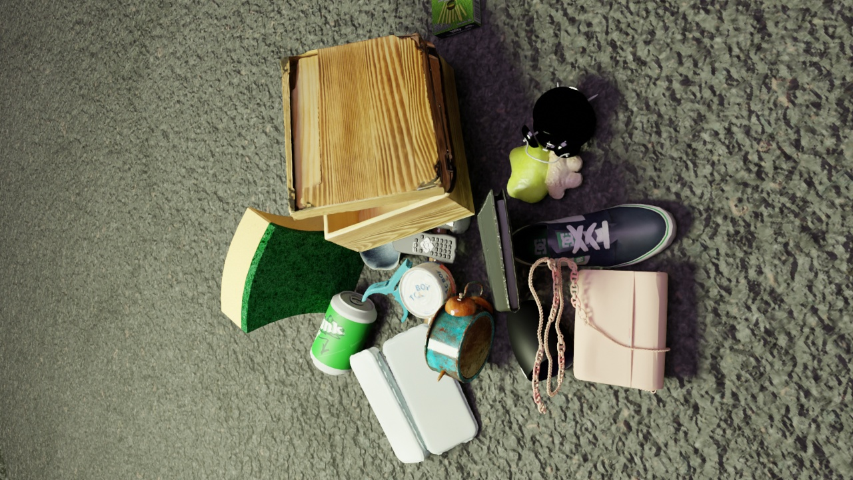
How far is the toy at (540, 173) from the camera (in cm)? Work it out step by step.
Opposite edges: (508, 178), (582, 178)
Real size ≈ 11.0 cm
Apparent size = 582 - 508 = 74 px
Focal length ≈ 610 px
Distance = focal length × real size / apparent size = 610 × 11.0 / 74 = 90.7 cm
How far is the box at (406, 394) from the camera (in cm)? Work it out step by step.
Opposite edges: (387, 339), (444, 452)
Real size ≈ 21.1 cm
Apparent size = √((444 - 387)² + (452 - 339)²) = 127 px
Distance = focal length × real size / apparent size = 610 × 21.1 / 127 = 101.3 cm
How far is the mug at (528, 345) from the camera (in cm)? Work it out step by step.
Opposite edges: (519, 307), (557, 374)
Real size ≈ 11.3 cm
Apparent size = √((557 - 519)² + (374 - 307)²) = 77 px
Distance = focal length × real size / apparent size = 610 × 11.3 / 77 = 89.5 cm
